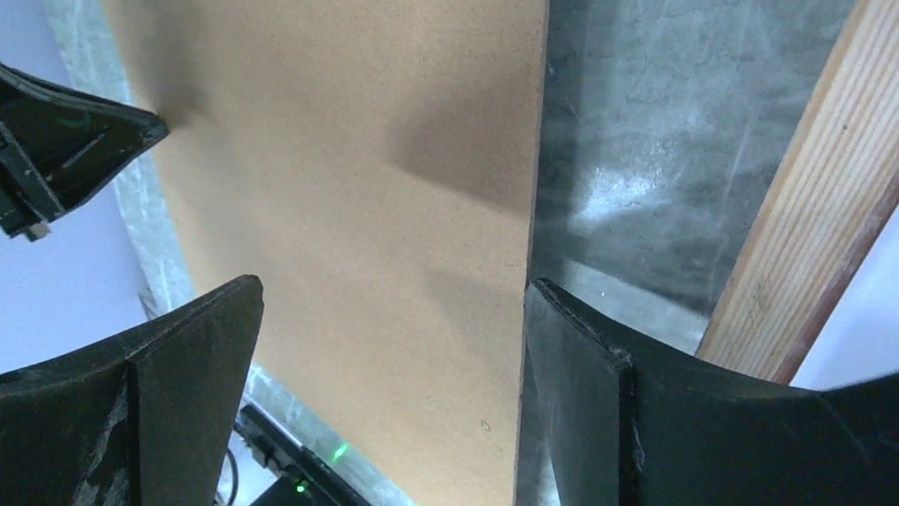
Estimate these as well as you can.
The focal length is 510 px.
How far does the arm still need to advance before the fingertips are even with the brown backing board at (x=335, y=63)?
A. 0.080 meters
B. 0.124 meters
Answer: A. 0.080 meters
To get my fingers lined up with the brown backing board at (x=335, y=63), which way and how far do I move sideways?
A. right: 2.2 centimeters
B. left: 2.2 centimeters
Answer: B. left: 2.2 centimeters
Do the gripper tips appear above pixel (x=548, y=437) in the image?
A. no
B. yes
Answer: B. yes
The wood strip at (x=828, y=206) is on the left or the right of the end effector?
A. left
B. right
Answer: B. right
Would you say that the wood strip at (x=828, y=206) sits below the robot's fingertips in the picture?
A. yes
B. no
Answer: B. no
